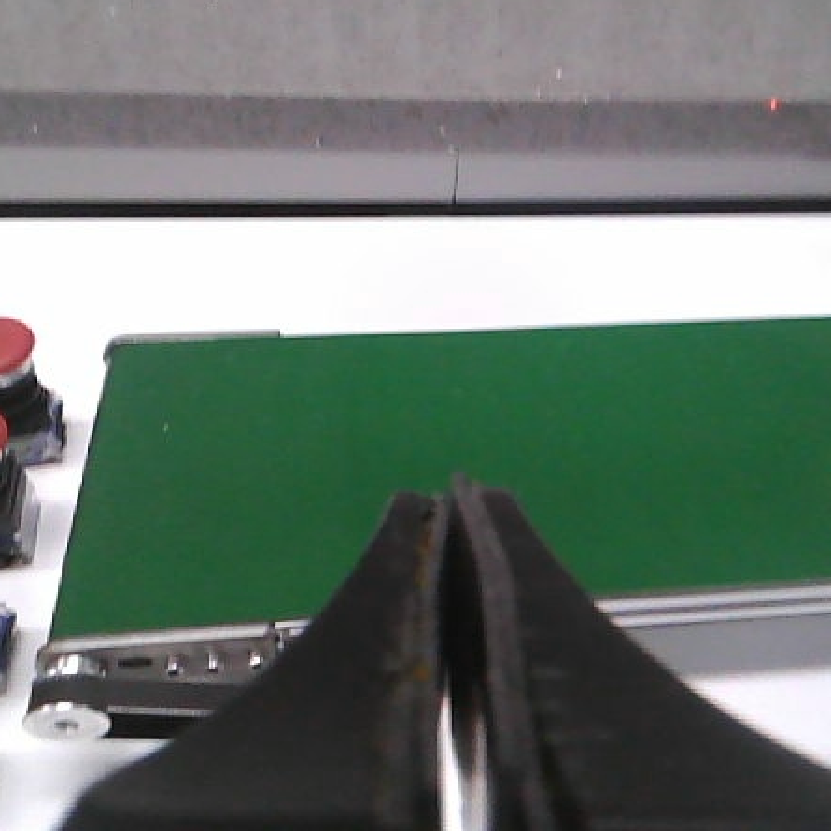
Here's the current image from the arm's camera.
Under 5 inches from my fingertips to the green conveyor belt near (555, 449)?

No.

